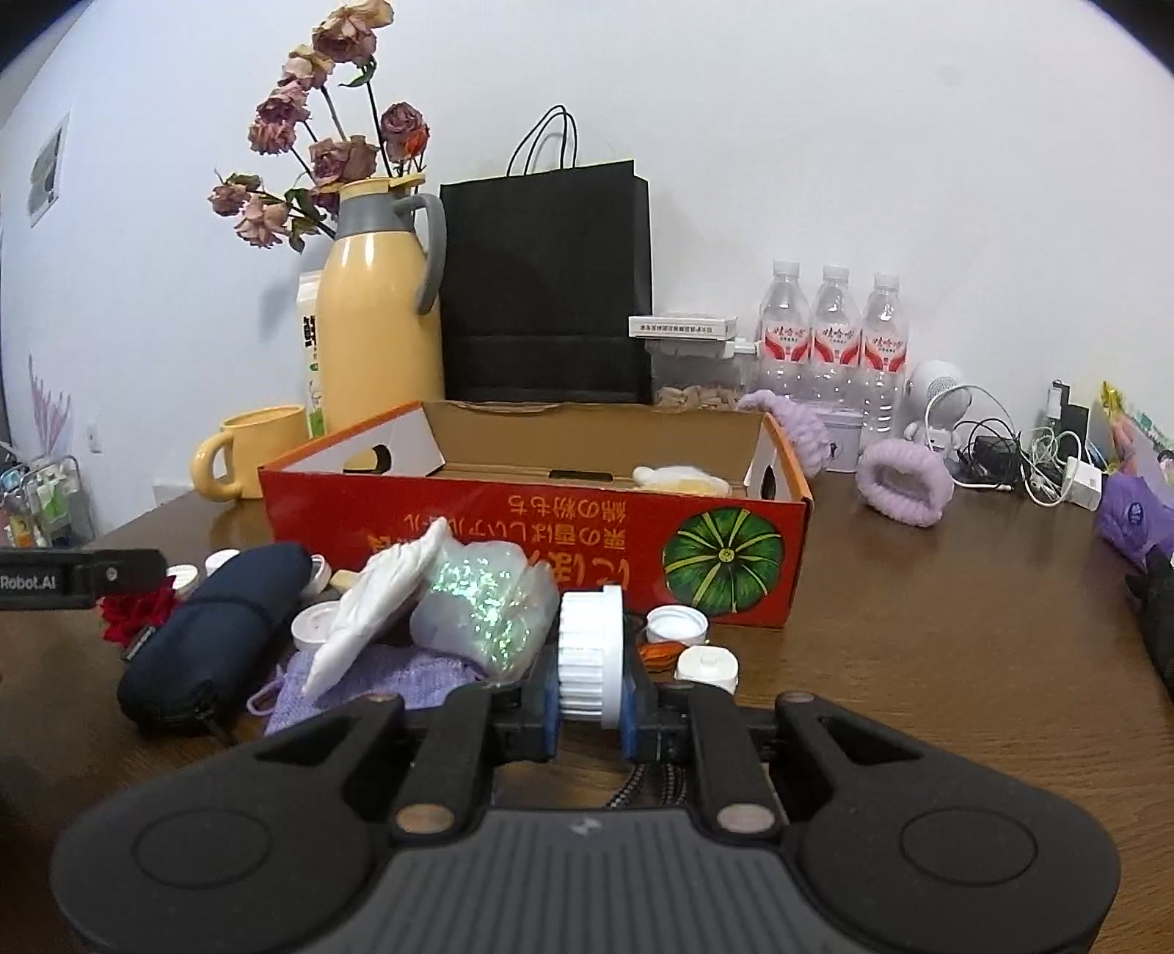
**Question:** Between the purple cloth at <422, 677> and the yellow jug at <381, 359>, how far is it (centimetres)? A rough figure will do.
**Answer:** Close to 39 centimetres.

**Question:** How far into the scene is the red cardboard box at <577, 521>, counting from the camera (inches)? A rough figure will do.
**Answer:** Looks like 10 inches.

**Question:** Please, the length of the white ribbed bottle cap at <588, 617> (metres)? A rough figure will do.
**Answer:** Roughly 0.03 metres at its longest.

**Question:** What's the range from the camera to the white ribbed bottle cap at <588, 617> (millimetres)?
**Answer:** Maybe 123 millimetres.

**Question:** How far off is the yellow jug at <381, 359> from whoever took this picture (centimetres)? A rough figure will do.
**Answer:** About 49 centimetres.

